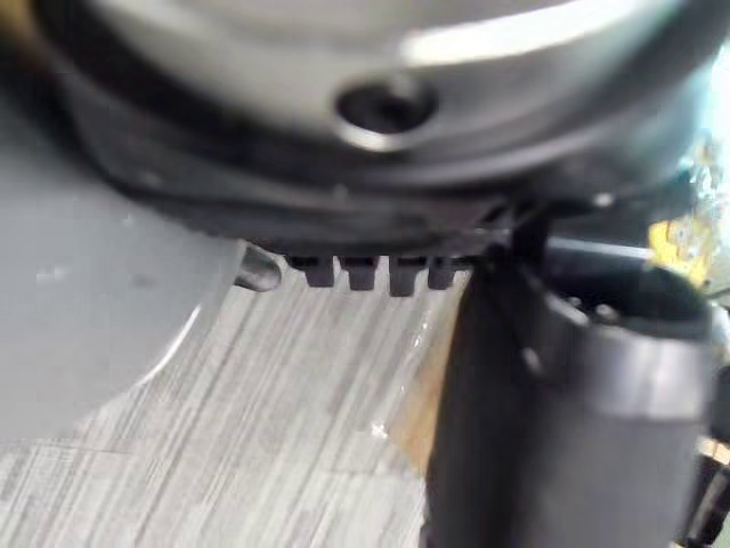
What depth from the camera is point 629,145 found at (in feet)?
0.151

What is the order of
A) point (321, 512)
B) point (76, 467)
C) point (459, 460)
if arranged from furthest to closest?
point (321, 512), point (76, 467), point (459, 460)

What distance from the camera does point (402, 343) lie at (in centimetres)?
82.4

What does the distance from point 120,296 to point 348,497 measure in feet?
3.066

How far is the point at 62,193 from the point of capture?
0.062 metres

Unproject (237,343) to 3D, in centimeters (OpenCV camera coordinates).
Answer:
(-28.4, 10.3, 67.3)

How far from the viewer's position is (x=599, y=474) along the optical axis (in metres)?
0.049

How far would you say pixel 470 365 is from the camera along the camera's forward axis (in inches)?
2.53

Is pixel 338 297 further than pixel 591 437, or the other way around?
pixel 338 297

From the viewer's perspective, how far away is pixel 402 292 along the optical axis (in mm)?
124

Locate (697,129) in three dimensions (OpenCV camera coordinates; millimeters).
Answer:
(43, -22, 46)

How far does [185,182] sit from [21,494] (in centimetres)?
87.0

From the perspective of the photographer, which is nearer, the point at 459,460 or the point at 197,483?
the point at 459,460

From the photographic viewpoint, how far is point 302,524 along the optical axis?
0.821 meters

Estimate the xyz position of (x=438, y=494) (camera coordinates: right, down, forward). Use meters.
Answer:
(0.013, 0.046, 0.077)

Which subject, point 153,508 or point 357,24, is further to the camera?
point 153,508

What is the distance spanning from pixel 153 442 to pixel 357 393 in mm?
411

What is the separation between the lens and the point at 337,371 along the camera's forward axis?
77.5 cm

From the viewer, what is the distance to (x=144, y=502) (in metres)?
0.656

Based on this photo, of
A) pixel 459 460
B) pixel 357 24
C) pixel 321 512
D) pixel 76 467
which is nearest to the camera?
pixel 357 24

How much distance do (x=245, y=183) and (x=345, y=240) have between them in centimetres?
2.5

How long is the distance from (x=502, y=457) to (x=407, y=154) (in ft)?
0.166

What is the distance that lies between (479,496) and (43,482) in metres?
0.852
